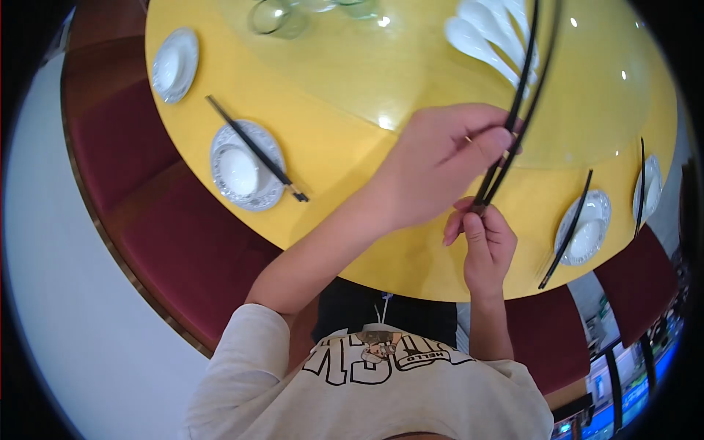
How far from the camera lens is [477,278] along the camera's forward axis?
0.21 meters

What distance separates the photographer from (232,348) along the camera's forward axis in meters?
0.19

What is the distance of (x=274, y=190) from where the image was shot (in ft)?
1.25

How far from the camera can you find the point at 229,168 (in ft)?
1.15

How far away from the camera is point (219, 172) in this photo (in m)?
0.35

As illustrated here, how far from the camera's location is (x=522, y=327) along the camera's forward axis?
45.6 cm

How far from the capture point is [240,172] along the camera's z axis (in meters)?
0.35

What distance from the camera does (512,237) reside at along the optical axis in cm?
19.3

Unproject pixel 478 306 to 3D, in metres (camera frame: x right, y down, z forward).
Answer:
(0.156, 0.112, 0.235)

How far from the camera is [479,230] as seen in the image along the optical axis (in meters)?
0.20

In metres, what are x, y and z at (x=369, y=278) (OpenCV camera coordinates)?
(0.032, 0.130, 0.456)
